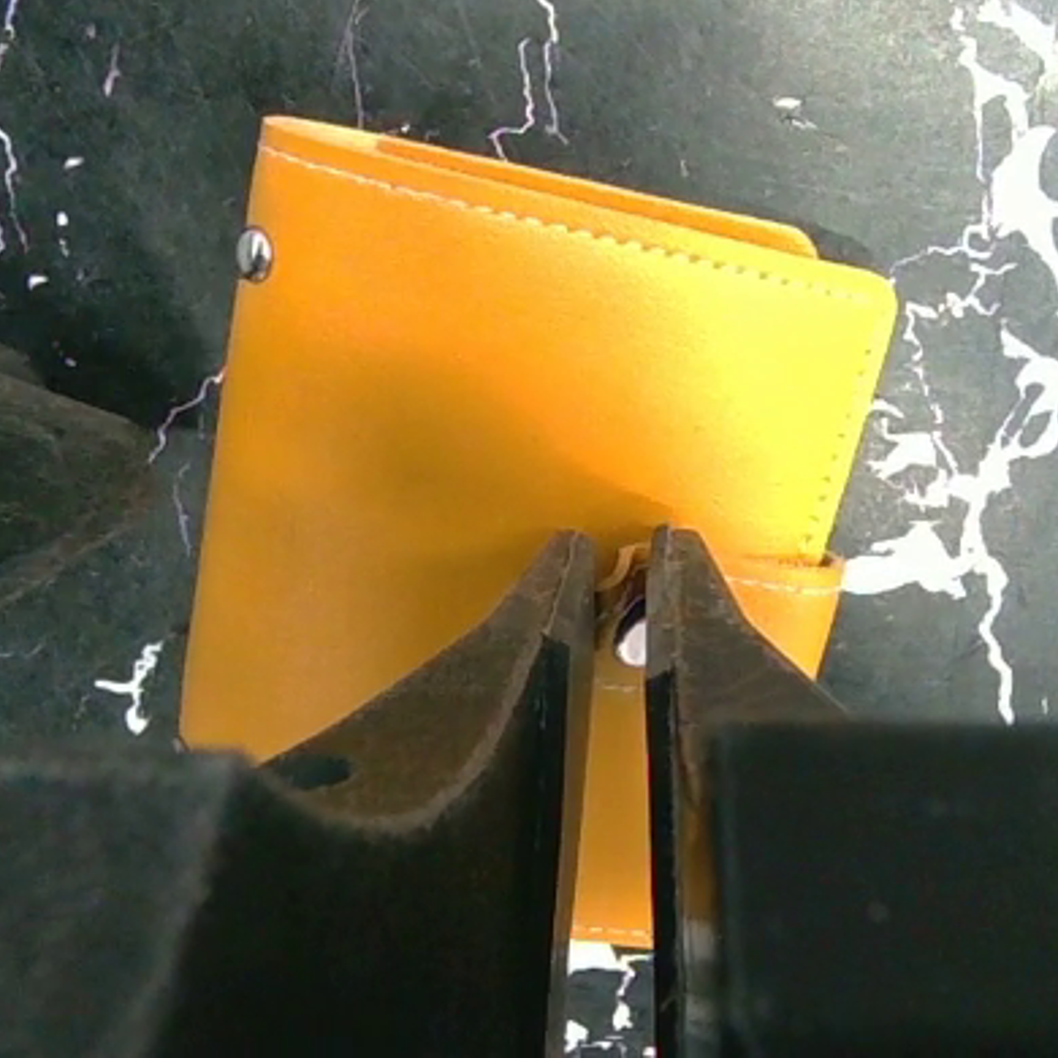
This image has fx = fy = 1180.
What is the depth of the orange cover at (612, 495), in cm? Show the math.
Real size: about 7.8 cm
Edge pixels: (221, 428), (827, 533)
Size in the image = sqrt((827 - 221)^2 + (533 - 428)^2) = 615 px
Distance = focal length * real size / size in the image = 1180 * 7.8 / 615 = 15.0 cm
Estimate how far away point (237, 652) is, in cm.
15.4
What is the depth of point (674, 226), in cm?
14.2
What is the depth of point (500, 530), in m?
0.15
